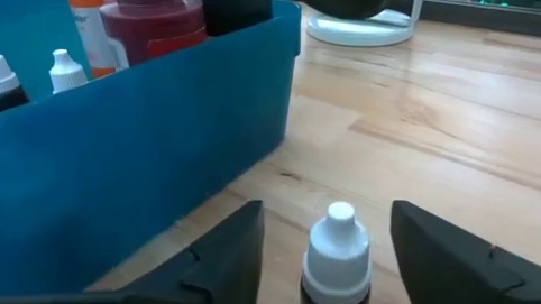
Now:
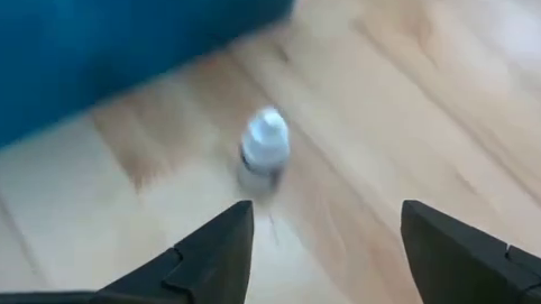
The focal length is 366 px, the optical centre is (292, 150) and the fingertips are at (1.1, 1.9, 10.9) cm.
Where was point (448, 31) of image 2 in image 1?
[450, 107]
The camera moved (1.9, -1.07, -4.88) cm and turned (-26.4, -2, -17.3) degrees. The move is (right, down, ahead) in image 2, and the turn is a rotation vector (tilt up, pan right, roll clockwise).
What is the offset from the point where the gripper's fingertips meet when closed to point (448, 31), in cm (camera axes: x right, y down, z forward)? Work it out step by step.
In image 1: (450, 107)
Lens distortion: small
With the camera's turn undone = (450, 107) rotated by (26.4, 2, 17.3) degrees = (525, -23)
Disparity in x = 525 - 448 = 77 px
Pixels from centre = 525 - 292 = 233 px
Depth = (focal length × move right - pixels from centre × move ahead) / disparity = (366 × 1.9 - 233 × (-4.88)) / 77 = (695.4 - (-1137.04)) / 77 = 1832.44 / 77 = 23.8 cm
Right of the camera = (x - centre x) × depth / focal length = (448 - 292) × 23.8 / 366 = 10.1 cm
Down from the camera = (y - centre y) × depth / focal length = (31 - 150) × 23.8 / 366 = -7.7 cm
From the fingertips = (right, down, depth) - fingertips = (10.1, -7.7, 23.8) - (1.1, 1.9, 10.9) = (9.0, -9.6, 12.9) cm
Would closing now pinch that exact spot? no
